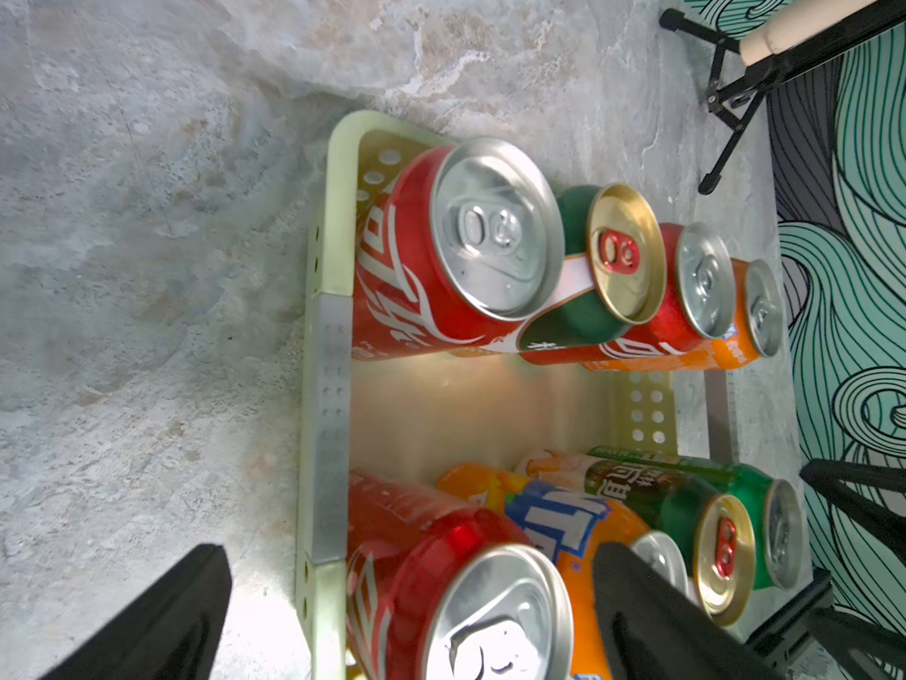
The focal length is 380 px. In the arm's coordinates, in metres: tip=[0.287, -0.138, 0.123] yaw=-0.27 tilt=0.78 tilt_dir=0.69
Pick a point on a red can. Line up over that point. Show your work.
Red can: pixel (467, 595)
Where the gripper would land: (297, 483)
Gap right in the picture ≈ 0.018 m
Gap up in the picture ≈ -0.012 m
Picture right, in the arm's axes = (cos(yaw), sin(yaw)) = (cos(-0.27), sin(-0.27)) = (0.964, -0.267)
Picture up, in the arm's axes = (-sin(yaw), cos(yaw)) = (0.267, 0.964)
Move = gap right × picture right + gap up × picture up = 0.018 × (0.964, -0.267) + (-0.012) × (0.267, 0.964) = (0.014, -0.016) m
Goal = tip + move = (0.287, -0.138) + (0.014, -0.016) = (0.301, -0.154) m
Distance to move = √(0.014² + (-0.016)²) = 0.021 m
Lined up before the move (within 0.02 m)? 0.021 ≥ 0.02, so no
